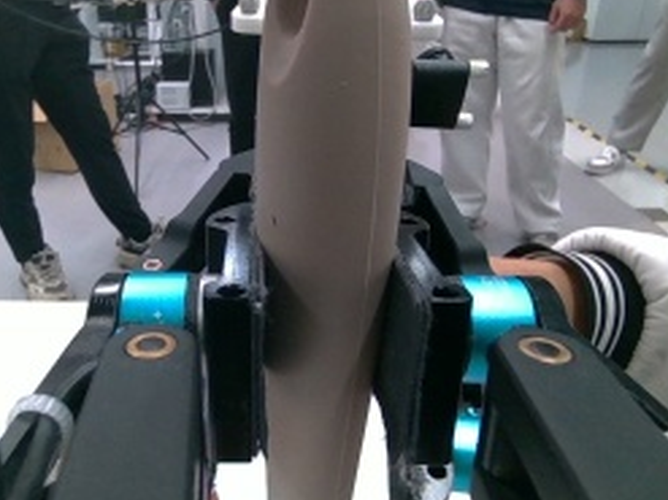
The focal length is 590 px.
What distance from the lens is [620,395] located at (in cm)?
6.6

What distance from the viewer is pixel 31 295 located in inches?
66.52

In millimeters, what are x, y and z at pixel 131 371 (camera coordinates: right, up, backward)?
(-22, -13, -63)

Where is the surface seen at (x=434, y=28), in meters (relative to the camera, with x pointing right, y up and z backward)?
(0.025, 0.057, -0.152)

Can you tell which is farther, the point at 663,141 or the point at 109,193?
the point at 663,141

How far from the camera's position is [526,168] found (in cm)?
200.4

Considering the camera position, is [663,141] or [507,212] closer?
[507,212]

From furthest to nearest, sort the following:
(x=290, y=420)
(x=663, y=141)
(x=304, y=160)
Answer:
(x=663, y=141) → (x=290, y=420) → (x=304, y=160)

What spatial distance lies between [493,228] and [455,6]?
2.711ft

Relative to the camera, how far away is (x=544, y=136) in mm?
1943

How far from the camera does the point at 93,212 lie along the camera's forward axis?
226.9 cm

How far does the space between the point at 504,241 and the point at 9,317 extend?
185.3 cm

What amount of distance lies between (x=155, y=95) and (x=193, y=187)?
109.8 centimetres

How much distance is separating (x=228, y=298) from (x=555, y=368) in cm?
4.0

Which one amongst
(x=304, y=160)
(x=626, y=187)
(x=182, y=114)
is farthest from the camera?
(x=182, y=114)

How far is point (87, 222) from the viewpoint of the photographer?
7.174 ft

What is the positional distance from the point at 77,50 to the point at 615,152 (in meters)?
2.416

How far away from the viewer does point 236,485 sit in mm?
420

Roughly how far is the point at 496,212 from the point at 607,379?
240.8cm

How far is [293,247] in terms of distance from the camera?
0.087 meters

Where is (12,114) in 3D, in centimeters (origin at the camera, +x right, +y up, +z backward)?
(-83.1, 34.9, -140.7)

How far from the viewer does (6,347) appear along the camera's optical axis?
53.6cm

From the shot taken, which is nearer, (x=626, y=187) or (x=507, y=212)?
(x=507, y=212)
